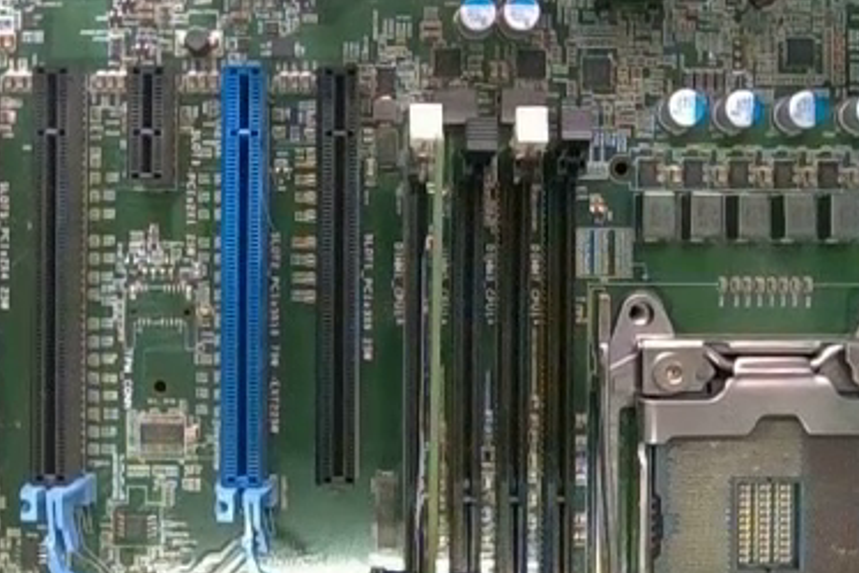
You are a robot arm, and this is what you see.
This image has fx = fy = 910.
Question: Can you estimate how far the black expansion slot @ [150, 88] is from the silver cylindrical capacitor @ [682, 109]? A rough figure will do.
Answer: Approx. 12 centimeters.

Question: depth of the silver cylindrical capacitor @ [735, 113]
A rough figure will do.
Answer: Approx. 20 centimeters.

